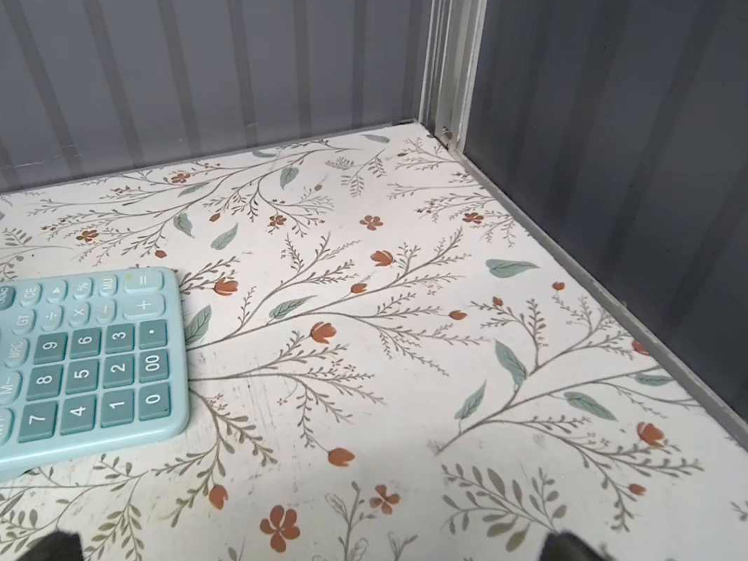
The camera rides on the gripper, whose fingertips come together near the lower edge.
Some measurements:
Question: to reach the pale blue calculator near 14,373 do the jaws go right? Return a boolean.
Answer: False

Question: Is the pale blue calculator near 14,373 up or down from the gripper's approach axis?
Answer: Down

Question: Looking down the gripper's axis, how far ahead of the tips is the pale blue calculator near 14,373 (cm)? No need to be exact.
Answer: 13 cm

